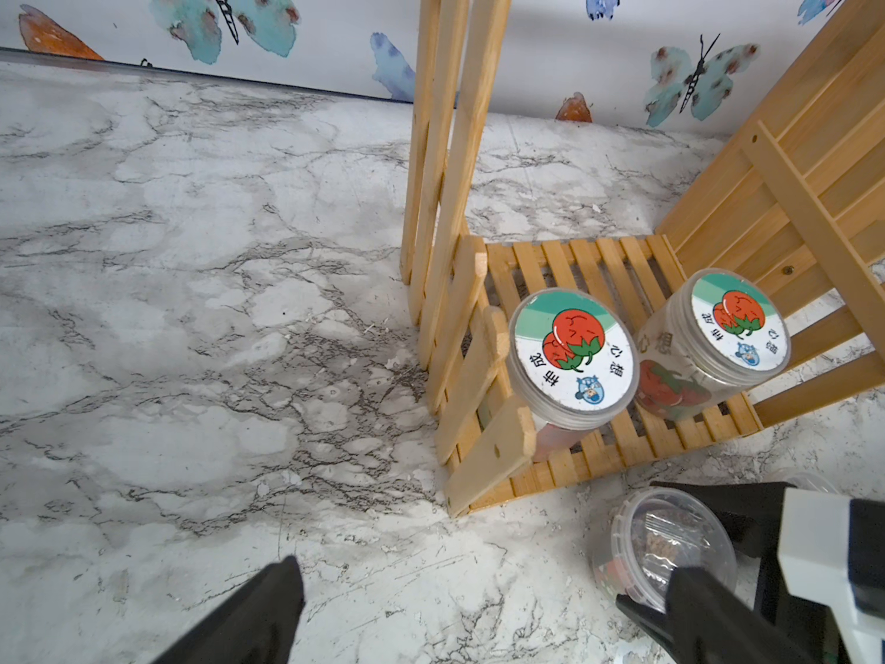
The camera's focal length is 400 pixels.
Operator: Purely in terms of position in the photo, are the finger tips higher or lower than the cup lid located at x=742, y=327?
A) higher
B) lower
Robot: B
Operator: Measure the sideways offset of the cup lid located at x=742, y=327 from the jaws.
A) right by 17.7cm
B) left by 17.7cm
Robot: A
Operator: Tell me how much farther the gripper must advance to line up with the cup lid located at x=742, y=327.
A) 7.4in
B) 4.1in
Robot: A
